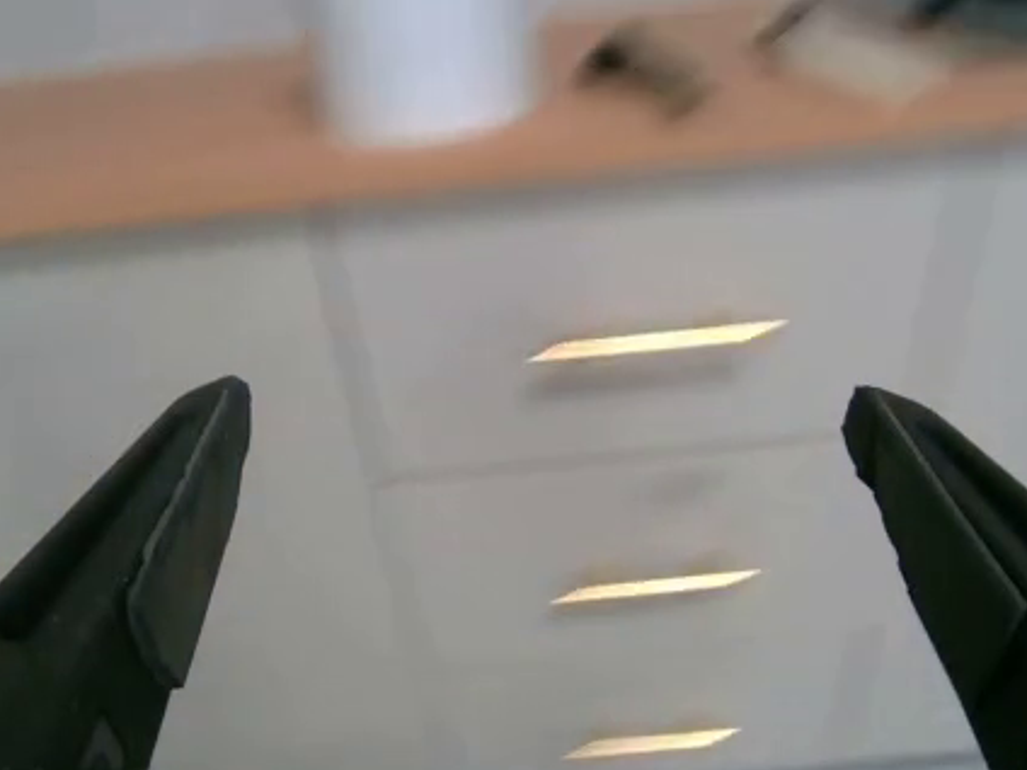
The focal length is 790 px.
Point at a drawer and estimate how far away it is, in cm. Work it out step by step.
Pixel: (534, 272)
Edges: (367, 345), (918, 290)
Apparent size = sqrt((918 - 367)^2 + (345 - 290)^2) = 554 px
Physical size ≈ 36.7 cm
Distance from the camera = focal length * physical size / apparent size = 790 * 36.7 / 554 = 52.3 cm
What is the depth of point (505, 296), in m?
0.505
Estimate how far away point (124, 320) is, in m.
0.498
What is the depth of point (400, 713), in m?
0.748
